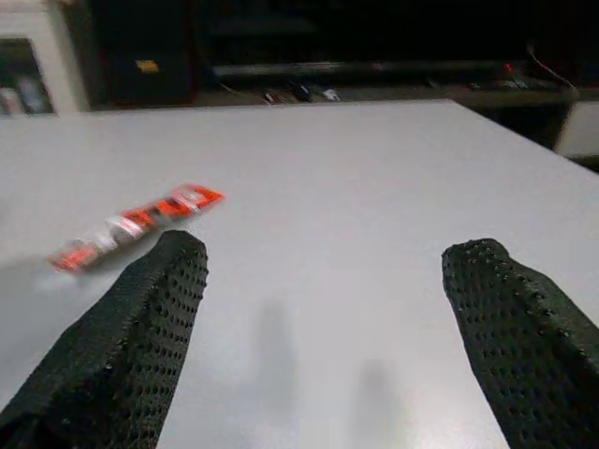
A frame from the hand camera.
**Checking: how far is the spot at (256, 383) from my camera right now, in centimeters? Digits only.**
19.6

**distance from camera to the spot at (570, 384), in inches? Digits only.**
2.3

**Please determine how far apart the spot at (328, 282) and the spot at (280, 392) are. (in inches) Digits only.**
3.5

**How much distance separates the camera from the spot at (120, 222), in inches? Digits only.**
13.1

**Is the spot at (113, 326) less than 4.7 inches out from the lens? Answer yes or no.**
yes

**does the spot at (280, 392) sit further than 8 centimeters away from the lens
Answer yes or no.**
yes

